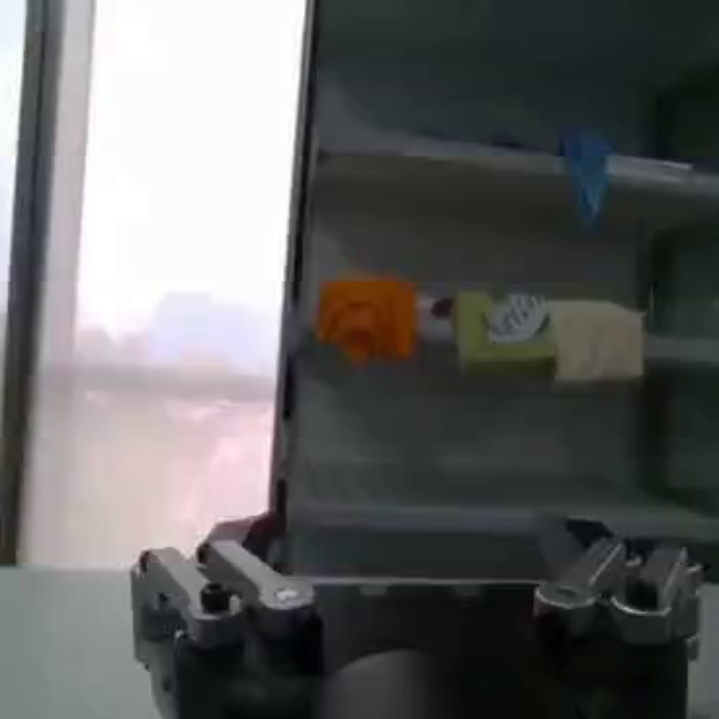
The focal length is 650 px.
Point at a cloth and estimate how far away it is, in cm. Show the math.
Location: (598, 329)
Endpoints: (596, 301), (596, 380)
Size in pixels = 380 − 301 = 79 px
Actual size ≈ 15.4 cm
Depth = focal length × actual size / size in pixels = 650 × 15.4 / 79 = 126.7 cm
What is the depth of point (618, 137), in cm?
167.0
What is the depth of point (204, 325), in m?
1.710
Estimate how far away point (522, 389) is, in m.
1.618
